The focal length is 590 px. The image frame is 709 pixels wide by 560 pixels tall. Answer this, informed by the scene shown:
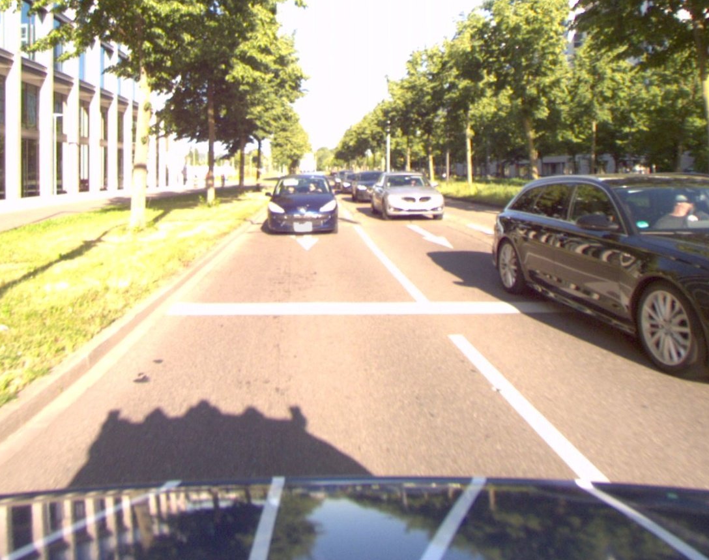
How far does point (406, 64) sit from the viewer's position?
41.5 m

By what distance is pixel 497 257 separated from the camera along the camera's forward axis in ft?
24.7

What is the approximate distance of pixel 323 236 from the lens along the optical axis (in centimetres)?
1494

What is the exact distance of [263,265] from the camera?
10.5m

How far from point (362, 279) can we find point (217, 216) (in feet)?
36.1

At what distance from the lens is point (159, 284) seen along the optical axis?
313 inches

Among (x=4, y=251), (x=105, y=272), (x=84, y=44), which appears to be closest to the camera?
(x=105, y=272)

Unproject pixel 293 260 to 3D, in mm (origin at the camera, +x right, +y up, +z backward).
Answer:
(-1189, 386, -11076)

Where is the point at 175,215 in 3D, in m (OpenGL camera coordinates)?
(-6.17, 2.18, -19.60)

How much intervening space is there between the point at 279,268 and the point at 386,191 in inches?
374

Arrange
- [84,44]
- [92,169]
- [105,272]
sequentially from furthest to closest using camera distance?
[92,169] → [84,44] → [105,272]

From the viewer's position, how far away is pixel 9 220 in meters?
18.6

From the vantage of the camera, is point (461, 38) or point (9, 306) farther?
point (461, 38)

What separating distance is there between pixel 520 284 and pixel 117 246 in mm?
8326

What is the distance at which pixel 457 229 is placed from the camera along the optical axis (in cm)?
1682

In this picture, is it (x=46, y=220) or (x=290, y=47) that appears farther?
(x=290, y=47)

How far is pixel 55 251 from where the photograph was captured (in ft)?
37.2

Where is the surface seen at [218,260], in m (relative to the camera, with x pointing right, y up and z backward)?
(-2.61, 0.37, -11.06)

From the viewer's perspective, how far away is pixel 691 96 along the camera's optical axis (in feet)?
110

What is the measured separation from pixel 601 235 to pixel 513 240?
60.9 inches

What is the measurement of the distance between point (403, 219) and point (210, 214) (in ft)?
21.6

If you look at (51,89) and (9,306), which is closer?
(9,306)

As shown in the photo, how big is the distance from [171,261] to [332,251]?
362cm
